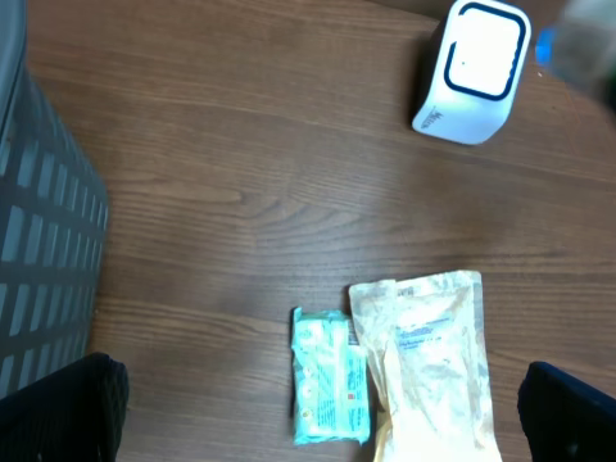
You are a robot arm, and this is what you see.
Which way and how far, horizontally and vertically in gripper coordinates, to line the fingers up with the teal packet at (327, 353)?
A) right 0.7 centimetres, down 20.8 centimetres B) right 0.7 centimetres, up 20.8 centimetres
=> A
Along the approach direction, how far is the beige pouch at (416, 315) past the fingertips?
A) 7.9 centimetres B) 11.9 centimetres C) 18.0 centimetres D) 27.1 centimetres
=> D
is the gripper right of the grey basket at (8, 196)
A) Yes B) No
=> A
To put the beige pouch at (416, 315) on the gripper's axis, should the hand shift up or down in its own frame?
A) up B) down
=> B
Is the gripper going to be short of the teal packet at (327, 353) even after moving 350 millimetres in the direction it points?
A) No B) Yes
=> A
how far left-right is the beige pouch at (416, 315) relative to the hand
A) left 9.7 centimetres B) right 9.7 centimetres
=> B
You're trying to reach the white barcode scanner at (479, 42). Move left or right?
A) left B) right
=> B
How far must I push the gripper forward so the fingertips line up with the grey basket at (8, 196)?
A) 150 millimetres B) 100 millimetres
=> B
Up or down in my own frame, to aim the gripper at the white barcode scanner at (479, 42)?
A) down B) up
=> B
